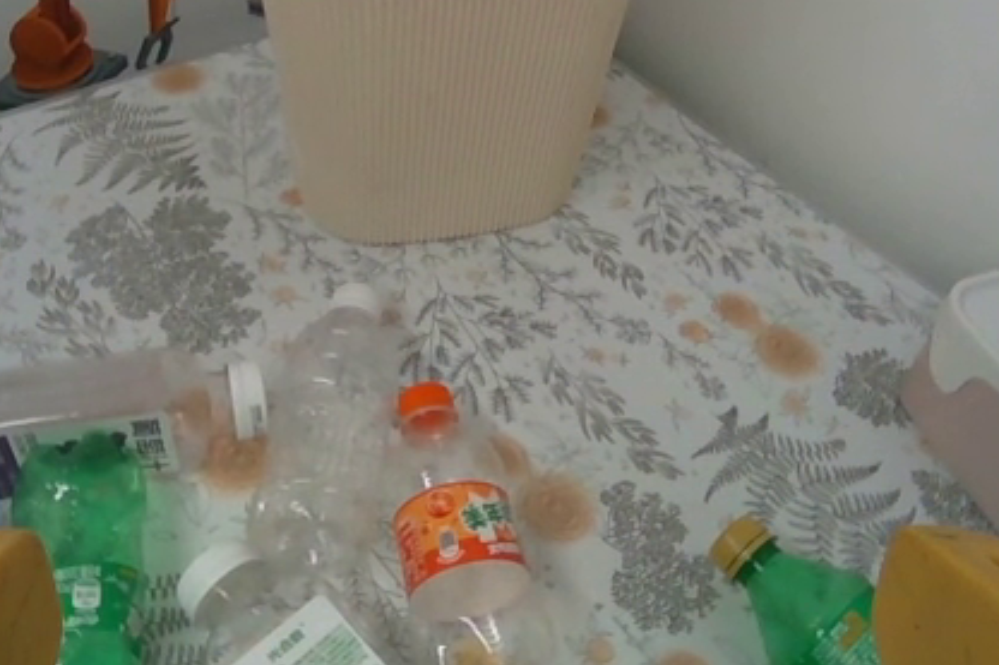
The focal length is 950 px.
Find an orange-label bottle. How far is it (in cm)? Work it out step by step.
Position in the image: (450, 526)
Opposite edges: (399, 546), (513, 515)
Apparent size = √((513 - 399)² + (546 - 515)²) = 118 px
Actual size ≈ 5.5 cm
Distance from the camera = focal length · actual size / apparent size = 950 · 5.5 / 118 = 44.3 cm
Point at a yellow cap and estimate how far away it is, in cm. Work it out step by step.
Position in the image: (743, 534)
Opposite edges: (716, 565), (762, 522)
Apparent size = √((762 - 716)² + (565 - 522)²) = 63 px
Actual size ≈ 3.0 cm
Distance from the camera = focal length · actual size / apparent size = 950 · 3.0 / 63 = 45.2 cm
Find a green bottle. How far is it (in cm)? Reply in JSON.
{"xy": [812, 606], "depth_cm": 42.1}
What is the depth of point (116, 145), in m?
0.699
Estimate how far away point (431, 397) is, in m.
0.501
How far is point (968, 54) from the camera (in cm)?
62.2
